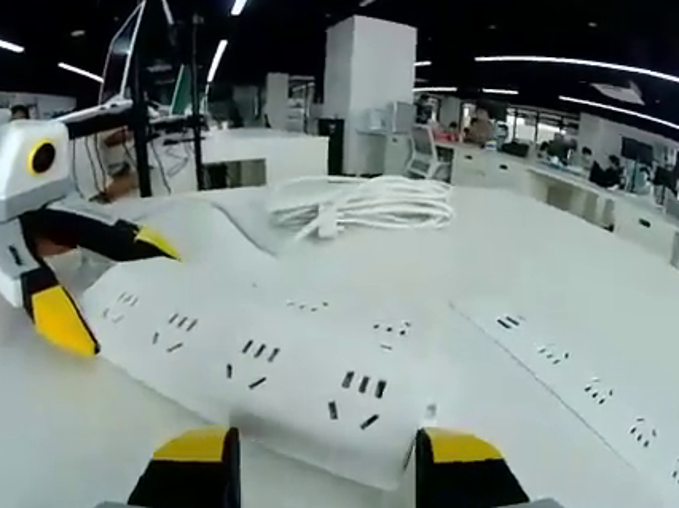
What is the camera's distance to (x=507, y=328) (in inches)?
8.15

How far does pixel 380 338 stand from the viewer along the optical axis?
0.139m

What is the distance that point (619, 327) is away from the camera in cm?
21.1

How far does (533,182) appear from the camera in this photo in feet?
7.033

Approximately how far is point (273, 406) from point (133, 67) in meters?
0.743

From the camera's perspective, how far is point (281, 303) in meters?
0.166

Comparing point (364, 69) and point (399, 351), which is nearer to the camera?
point (399, 351)

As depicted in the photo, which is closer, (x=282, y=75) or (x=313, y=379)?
(x=313, y=379)

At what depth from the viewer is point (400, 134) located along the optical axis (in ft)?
11.659

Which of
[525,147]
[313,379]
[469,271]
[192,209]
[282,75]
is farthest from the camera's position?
[282,75]

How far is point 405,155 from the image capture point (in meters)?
3.430

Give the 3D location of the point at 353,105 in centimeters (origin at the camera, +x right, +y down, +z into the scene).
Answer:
(18.8, -198.3, 420.0)

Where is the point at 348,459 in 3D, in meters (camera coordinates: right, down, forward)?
(0.004, 0.073, 0.104)

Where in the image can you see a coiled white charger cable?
[364, 206]

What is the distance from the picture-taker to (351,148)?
436.8 centimetres

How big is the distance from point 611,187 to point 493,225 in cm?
244.7

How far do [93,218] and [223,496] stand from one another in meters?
0.235

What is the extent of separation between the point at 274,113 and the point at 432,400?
5404 millimetres
